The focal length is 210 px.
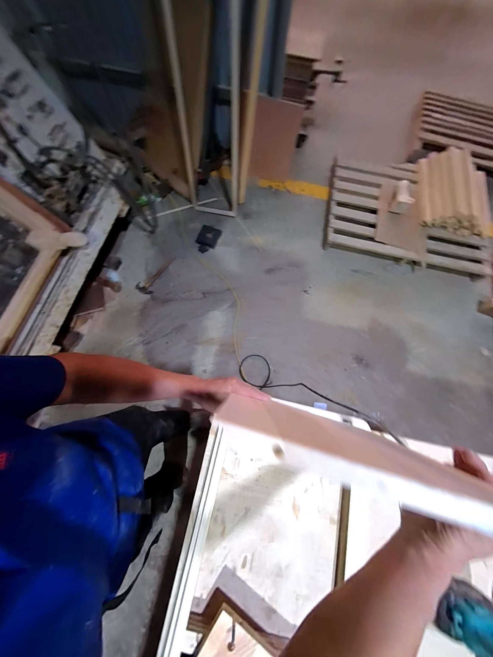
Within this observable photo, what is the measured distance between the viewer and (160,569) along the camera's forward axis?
1.067 meters

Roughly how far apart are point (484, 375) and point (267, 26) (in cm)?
255.5

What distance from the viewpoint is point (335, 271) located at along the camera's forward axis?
5.057 feet

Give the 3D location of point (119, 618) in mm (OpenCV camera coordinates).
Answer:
(-615, 1402, 1000)

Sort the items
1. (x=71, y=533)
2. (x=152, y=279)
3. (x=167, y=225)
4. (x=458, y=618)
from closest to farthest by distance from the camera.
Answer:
(x=71, y=533) → (x=458, y=618) → (x=152, y=279) → (x=167, y=225)

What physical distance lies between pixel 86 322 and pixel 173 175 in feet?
3.996

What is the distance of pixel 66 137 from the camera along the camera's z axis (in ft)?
3.445

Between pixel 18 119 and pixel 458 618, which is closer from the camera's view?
pixel 458 618

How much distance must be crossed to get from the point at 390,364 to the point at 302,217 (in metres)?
1.247

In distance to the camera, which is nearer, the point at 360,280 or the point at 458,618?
the point at 458,618

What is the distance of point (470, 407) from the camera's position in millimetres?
1334

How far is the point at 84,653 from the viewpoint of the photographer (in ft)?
0.645

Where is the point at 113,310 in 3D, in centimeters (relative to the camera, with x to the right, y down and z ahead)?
(-85.4, -11.4, 133.3)

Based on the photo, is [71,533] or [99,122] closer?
[71,533]

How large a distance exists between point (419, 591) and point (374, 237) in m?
1.797

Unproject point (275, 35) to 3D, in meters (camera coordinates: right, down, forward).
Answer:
(0.187, -1.868, 1.320)

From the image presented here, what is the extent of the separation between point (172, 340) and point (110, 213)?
2.681 ft

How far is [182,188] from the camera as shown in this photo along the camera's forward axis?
1571 millimetres

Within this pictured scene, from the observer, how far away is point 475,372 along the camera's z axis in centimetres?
137.8

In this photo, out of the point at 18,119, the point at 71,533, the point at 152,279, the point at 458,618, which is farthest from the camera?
the point at 152,279

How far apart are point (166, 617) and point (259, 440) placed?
1.295 ft

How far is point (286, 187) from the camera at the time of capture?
1.677 m

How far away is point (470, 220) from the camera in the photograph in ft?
4.636
